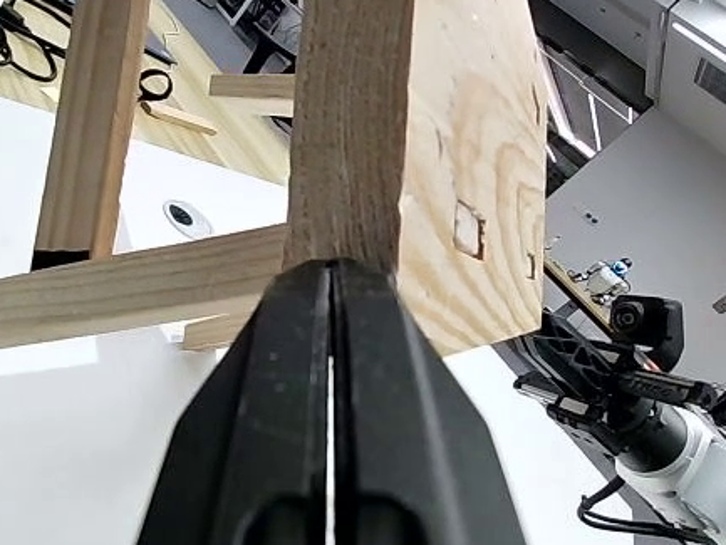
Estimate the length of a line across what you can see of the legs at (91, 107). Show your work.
Real span: about 2.5 cm
Edges: (59, 102), (132, 114)
Span in the image = sqrt((132 - 59)^2 + (114 - 102)^2) = 74 px
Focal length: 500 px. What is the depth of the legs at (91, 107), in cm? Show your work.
Distance = focal length * real span / span in the image = 500 * 2.5 / 74 = 16.9 cm
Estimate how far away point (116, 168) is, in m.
0.165
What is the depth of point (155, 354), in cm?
33.4
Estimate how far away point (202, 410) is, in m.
0.064
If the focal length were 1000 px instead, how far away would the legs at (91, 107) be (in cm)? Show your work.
Distance = focal length * real span / span in the image = 1000 * 2.5 / 74 = 33.8 cm
